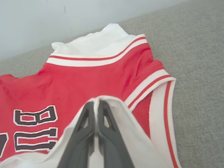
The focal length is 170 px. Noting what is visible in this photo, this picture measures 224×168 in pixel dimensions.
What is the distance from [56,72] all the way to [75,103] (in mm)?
72

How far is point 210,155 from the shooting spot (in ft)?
0.45

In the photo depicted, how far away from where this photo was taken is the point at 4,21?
1.542 feet

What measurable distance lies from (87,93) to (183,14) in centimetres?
20.2

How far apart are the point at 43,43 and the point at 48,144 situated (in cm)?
42.1

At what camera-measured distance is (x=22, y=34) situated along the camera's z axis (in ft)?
1.64

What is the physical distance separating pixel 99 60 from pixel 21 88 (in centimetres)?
13.0

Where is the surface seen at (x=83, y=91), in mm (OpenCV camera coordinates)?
(-37, 10, 217)

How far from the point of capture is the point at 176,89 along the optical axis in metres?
0.18

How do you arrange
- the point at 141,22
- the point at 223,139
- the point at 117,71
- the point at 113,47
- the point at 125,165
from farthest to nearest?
1. the point at 141,22
2. the point at 113,47
3. the point at 117,71
4. the point at 223,139
5. the point at 125,165

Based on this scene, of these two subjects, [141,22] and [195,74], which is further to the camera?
[141,22]

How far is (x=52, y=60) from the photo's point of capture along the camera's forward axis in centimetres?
26.0

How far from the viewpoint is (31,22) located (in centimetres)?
47.6

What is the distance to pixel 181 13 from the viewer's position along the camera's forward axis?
0.28m

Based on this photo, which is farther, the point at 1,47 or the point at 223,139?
the point at 1,47

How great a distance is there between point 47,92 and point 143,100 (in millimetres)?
143

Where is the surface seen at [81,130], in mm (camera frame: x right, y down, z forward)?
(-16, 24, 82)

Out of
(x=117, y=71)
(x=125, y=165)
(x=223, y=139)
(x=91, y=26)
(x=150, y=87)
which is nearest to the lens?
(x=125, y=165)

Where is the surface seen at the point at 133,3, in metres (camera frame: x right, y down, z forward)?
(0.053, -0.202, 0.446)

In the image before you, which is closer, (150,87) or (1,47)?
(150,87)

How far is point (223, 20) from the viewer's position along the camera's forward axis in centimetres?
23.8

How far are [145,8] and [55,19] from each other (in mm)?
244

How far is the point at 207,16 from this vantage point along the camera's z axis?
25.6 centimetres
